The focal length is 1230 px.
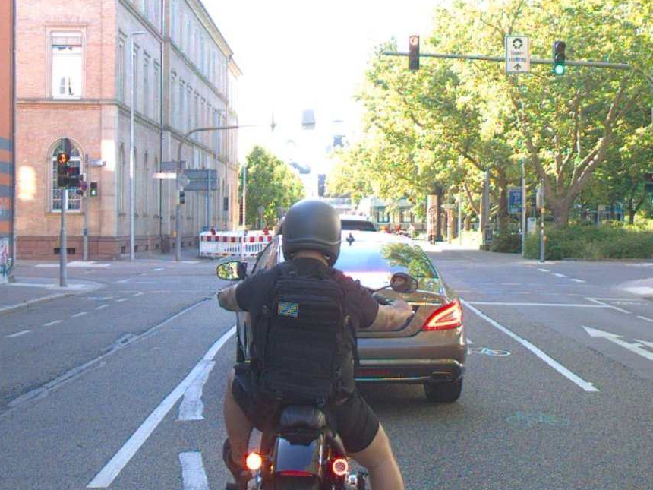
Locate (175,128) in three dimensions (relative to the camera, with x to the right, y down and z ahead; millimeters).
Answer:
(-7819, -5733, 63511)

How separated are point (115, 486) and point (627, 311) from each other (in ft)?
56.3

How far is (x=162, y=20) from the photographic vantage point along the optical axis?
60295mm

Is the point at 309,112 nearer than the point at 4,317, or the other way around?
the point at 4,317

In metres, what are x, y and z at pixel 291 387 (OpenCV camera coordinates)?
(-0.14, 0.53, 4.84)

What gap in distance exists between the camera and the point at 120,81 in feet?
166

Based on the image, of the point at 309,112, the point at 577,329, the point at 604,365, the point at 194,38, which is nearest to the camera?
the point at 604,365

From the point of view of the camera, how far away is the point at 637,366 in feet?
44.6

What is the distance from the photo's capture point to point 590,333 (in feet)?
58.5

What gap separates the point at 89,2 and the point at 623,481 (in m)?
43.6

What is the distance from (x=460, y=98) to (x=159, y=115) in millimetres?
14789

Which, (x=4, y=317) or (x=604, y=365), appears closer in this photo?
(x=604, y=365)

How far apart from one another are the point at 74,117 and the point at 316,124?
10.1 meters

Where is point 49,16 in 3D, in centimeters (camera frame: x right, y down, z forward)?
(-1086, -855, 4837)

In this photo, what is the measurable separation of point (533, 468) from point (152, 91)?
2010 inches

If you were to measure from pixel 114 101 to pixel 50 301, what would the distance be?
77.5ft

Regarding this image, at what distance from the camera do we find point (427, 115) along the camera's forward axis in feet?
231

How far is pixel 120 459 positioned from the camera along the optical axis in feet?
26.7

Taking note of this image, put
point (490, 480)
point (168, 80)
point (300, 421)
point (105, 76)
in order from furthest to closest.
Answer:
point (168, 80), point (105, 76), point (490, 480), point (300, 421)

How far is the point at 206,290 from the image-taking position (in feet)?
94.1

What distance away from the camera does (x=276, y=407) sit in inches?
199

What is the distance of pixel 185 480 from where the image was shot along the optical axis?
742 cm

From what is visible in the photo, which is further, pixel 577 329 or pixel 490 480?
pixel 577 329
